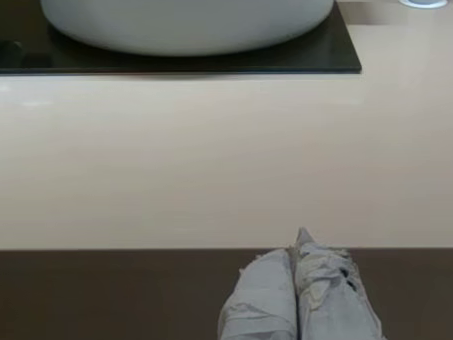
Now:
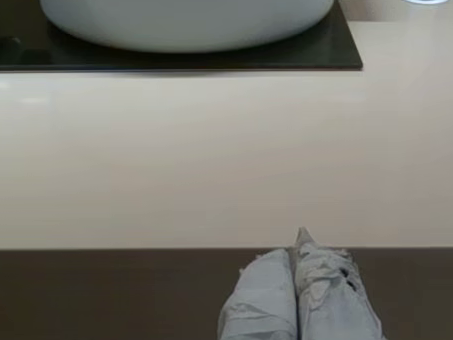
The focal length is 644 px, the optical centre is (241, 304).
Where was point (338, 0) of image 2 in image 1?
[337, 4]
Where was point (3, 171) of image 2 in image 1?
[5, 173]
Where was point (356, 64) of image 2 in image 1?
[355, 67]
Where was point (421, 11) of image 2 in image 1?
[419, 15]
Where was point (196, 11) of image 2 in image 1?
[196, 15]
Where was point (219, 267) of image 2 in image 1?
[219, 267]
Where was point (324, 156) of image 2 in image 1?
[323, 158]
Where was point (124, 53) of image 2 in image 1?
[125, 56]
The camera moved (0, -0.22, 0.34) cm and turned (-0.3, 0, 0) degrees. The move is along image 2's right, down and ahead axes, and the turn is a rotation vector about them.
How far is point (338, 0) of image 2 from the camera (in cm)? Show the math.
Same point in image 1: (337, 4)
Lens distortion: small
Corrected for the turn = (337, 4) rotated by (0.3, 0, 0) degrees = (337, 0)
Parallax in x = 337 - 338 = -1 px, too small to triangulate
Depth ~ 72.9 cm
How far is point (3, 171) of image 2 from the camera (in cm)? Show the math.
Same point in image 1: (5, 173)
Lens distortion: small
Corrected for the turn = (5, 173) rotated by (0.3, 0, 0) degrees = (5, 169)
Parallax in x = 5 - 3 = 2 px, too small to triangulate
Depth ~ 45.3 cm
